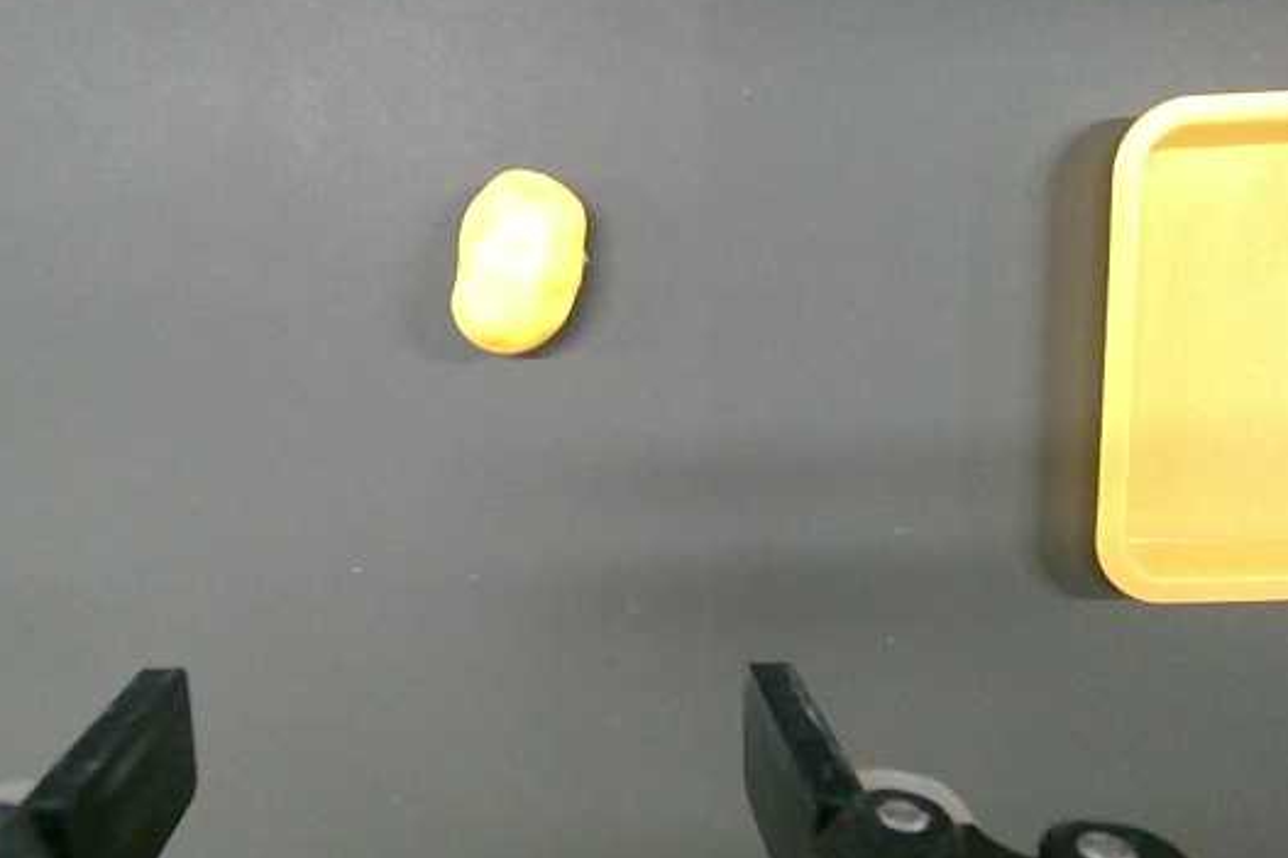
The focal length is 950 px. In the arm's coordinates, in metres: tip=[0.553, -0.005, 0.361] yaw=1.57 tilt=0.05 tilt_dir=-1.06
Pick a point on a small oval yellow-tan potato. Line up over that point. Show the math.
Small oval yellow-tan potato: at (526, 223)
Where the gripper would land: (544, 405)
Offset right in the image ≈ -0.005 m
Offset up in the image ≈ 0.099 m
Image right, in the arm's axes = (cos(yaw), sin(yaw)) = (cos(1.57), sin(1.57)) = (0.001, 1.000)
Image up, in the arm's axes = (-sin(yaw), cos(yaw)) = (-1.000, 0.001)
Move = offset right × image right + offset up × image up = -0.005 × (0.001, 1.000) + 0.099 × (-1.000, 0.001) = (-0.099, -0.005) m
Target = tip + move = (0.553, -0.005) + (-0.099, -0.005) = (0.454, -0.010) m
Distance to move = √((-0.099)² + (-0.005)²) = 0.099 m
Lined up to begin with (within 0.02 m)? 0.099 ≥ 0.02, so no
